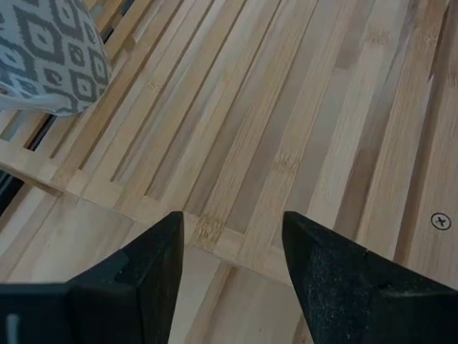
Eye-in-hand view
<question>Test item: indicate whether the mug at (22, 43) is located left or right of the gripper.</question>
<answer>Left</answer>
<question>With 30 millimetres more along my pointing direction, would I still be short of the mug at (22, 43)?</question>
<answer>Yes</answer>
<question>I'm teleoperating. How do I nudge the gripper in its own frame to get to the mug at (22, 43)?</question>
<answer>Left 110 millimetres, up 65 millimetres, forward 78 millimetres</answer>
